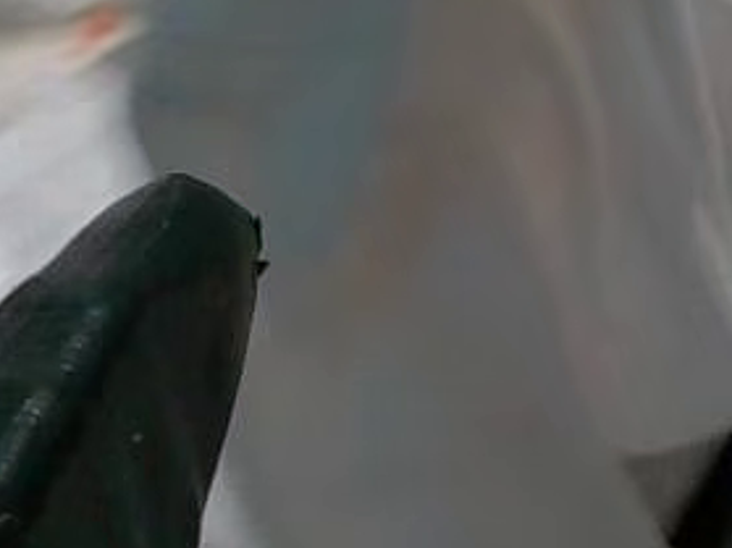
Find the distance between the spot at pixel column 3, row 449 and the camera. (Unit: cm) 6.4
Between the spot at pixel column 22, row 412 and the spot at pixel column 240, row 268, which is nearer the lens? spot at pixel column 22, row 412
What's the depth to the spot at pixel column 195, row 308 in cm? 8.5
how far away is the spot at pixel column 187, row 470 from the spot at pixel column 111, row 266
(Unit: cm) 1.7
